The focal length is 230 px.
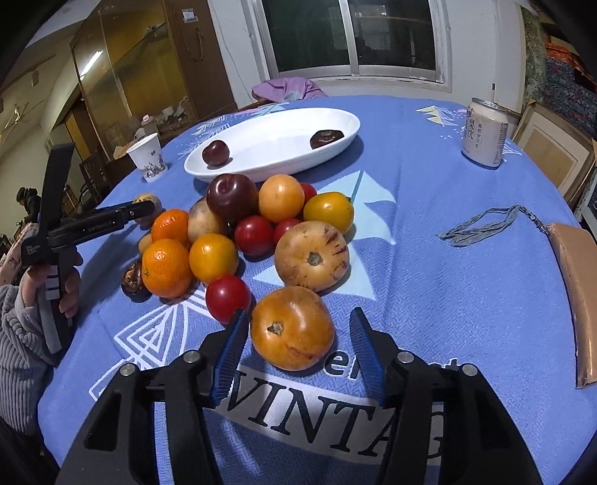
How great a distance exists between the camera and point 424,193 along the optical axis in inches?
7.93

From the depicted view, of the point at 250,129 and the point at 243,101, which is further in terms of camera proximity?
the point at 243,101

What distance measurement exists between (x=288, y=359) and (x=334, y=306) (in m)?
0.05

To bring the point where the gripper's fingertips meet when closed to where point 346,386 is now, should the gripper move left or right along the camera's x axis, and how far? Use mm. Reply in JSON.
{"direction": "right", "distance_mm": 23}

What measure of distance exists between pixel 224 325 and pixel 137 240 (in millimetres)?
194

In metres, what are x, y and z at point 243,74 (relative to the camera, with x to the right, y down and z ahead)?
(-0.365, -1.169, 1.120)

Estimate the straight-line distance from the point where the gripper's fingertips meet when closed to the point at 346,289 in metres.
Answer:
0.04

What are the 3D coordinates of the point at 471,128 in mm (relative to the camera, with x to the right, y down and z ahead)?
(227, -167, 206)

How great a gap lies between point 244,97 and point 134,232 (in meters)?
1.45

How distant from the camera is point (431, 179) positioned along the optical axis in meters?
0.22

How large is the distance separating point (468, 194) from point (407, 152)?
0.366 feet

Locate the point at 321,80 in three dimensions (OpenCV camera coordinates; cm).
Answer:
(13.3, -106.4, 110.9)

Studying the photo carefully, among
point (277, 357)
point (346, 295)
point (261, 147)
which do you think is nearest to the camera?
point (277, 357)

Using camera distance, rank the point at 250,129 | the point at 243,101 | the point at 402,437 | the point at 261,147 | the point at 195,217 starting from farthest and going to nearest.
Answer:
the point at 243,101 → the point at 250,129 → the point at 261,147 → the point at 195,217 → the point at 402,437

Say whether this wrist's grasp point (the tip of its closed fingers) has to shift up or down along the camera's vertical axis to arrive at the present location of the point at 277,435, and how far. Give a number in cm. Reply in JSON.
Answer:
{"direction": "down", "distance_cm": 5.7}

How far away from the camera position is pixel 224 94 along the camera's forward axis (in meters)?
1.17

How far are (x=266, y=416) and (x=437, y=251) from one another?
160 mm

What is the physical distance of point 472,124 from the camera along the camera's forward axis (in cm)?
19.9

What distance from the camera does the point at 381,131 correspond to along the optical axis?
0.32 meters

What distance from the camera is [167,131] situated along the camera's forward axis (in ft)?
3.58

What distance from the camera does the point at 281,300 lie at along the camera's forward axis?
11.0 centimetres

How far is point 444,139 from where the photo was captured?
0.933 ft

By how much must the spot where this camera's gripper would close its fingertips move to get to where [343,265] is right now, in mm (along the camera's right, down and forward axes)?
(26, -30, 11)

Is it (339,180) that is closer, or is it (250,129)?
(339,180)

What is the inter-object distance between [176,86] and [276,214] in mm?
1421

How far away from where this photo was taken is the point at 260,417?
0.327 feet

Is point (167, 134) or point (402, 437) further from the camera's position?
point (167, 134)
